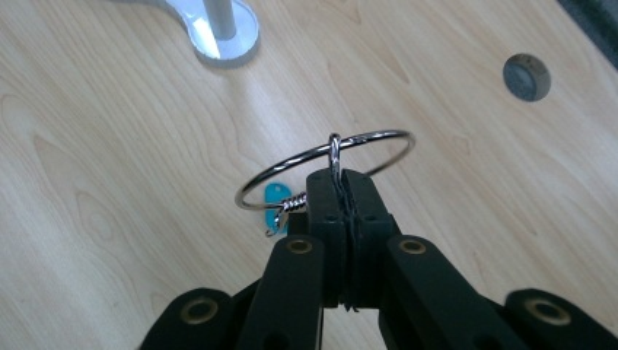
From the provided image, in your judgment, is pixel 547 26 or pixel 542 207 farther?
pixel 547 26

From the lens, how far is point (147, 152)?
0.251 metres

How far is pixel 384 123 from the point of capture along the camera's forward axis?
10.98 inches

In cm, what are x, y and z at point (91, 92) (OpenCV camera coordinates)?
(-17.5, -6.6, 25.4)

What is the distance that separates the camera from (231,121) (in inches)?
10.37

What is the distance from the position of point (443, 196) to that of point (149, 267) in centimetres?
24.6

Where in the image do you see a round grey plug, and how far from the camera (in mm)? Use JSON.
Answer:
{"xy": [526, 75], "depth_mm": 303}

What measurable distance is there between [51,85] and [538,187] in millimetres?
424

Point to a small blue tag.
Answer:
[274,200]

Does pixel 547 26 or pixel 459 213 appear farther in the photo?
pixel 547 26

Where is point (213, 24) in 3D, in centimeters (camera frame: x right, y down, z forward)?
(-7.3, -11.5, 24.2)

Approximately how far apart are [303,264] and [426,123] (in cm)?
25.1

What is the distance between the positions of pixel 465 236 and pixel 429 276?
24.0 cm

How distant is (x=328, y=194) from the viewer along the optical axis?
0.093 metres

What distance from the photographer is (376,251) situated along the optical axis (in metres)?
0.079

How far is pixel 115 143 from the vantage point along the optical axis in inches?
9.82

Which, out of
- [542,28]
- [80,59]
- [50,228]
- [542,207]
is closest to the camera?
[50,228]

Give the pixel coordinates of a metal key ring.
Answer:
(327, 161)

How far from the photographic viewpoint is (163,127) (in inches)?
10.09

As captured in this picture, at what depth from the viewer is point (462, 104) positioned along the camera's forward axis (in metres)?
0.290
